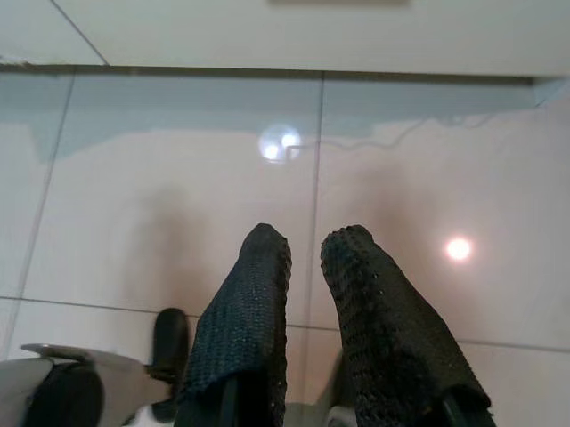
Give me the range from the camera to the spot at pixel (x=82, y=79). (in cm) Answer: 83.2 centimetres
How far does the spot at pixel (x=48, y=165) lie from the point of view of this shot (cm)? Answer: 78.2 centimetres
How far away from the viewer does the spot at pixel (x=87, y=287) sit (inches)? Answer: 27.8 inches
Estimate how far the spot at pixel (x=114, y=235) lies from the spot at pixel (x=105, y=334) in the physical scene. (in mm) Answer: 193 millimetres
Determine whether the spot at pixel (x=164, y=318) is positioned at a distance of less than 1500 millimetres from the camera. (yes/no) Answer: yes
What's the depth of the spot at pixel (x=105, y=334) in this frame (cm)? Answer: 68.5 centimetres
